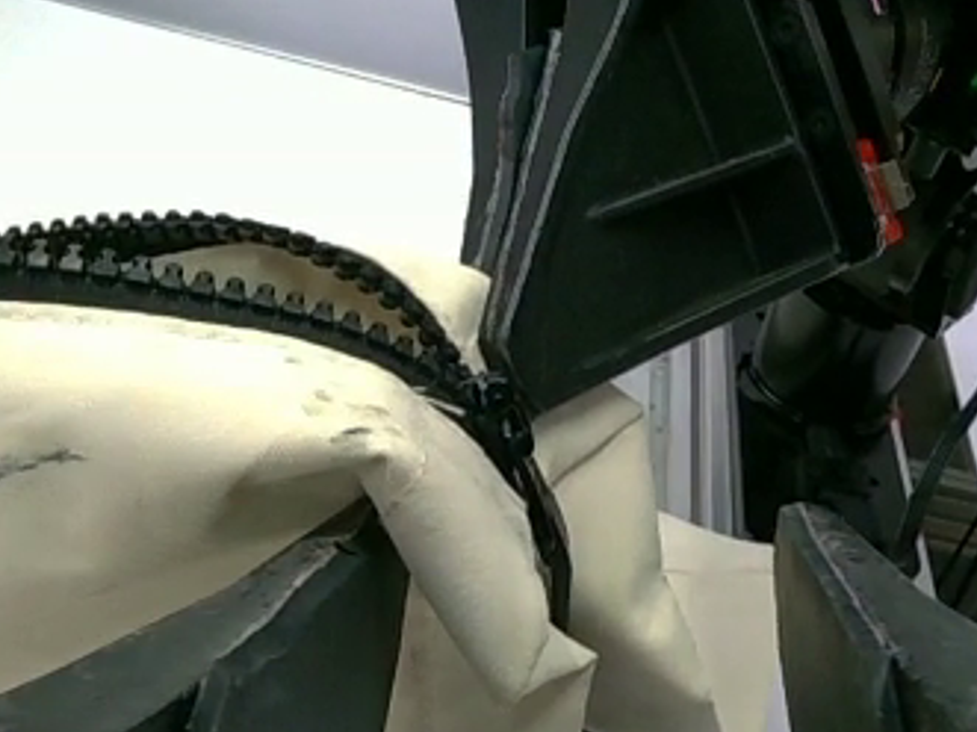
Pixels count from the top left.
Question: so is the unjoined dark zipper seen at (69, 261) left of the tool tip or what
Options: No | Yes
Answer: Yes

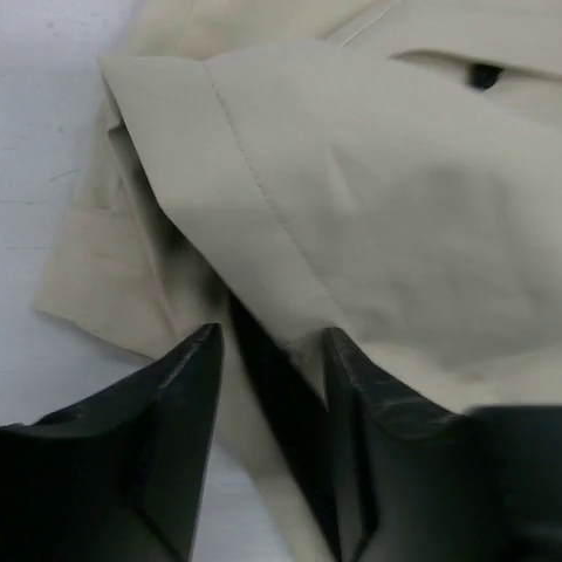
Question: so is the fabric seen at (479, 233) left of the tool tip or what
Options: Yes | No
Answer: No

